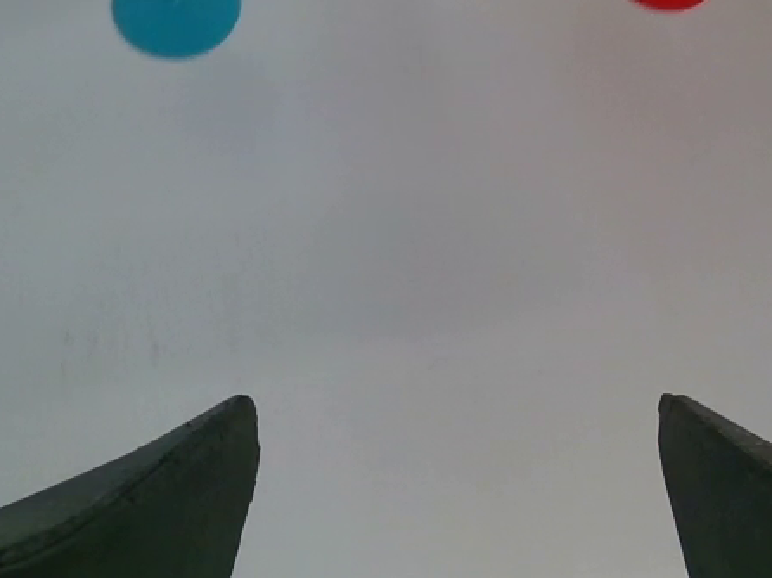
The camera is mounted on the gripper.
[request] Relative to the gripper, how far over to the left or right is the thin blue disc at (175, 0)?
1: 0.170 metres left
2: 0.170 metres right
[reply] 1
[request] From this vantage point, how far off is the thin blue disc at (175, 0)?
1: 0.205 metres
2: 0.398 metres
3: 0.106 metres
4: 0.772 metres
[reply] 2
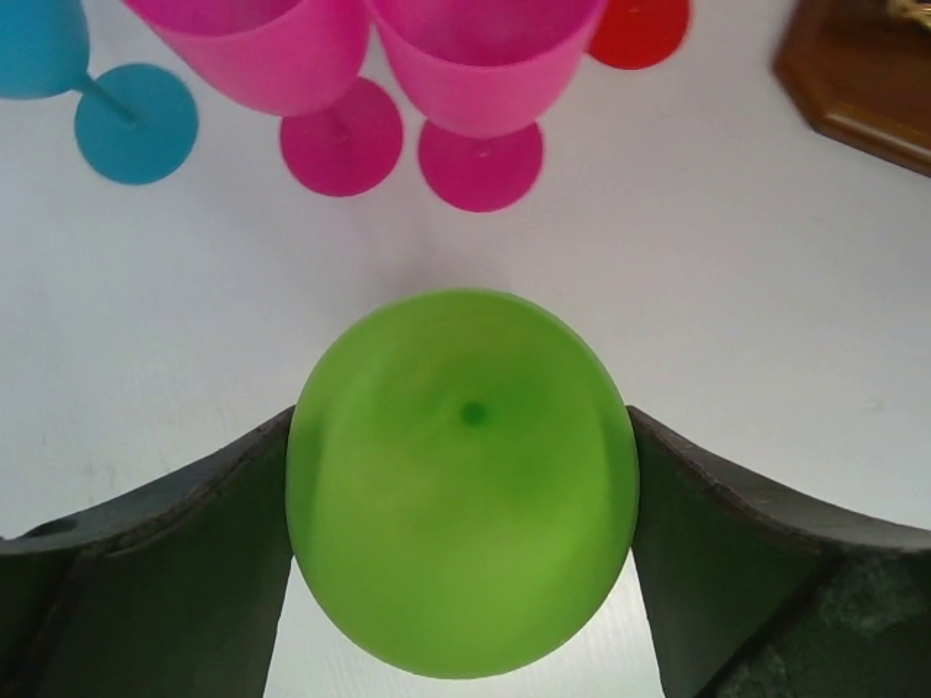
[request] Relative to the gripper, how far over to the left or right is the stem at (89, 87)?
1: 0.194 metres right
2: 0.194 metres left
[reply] 2
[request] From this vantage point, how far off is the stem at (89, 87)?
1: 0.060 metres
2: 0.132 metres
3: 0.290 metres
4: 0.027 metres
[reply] 3
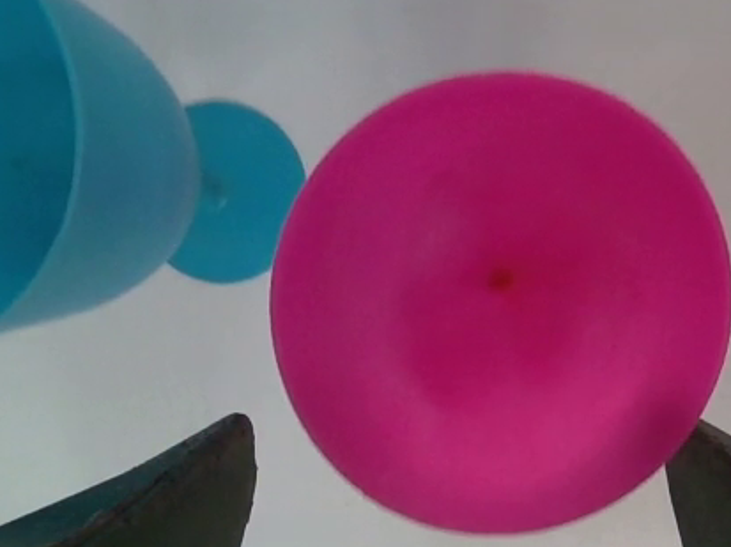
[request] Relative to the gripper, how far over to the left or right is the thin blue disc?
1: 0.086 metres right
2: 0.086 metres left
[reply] 2
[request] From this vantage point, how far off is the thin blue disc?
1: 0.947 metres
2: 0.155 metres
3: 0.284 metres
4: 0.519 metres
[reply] 3
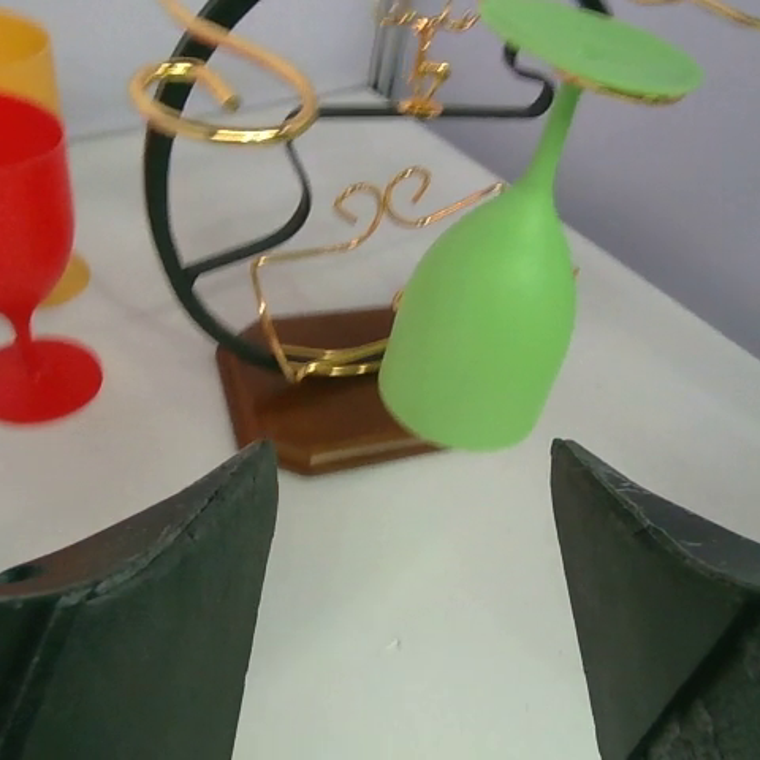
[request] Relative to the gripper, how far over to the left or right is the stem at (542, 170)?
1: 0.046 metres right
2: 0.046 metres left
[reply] 1
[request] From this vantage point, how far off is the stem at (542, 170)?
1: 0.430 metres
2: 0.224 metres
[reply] 2
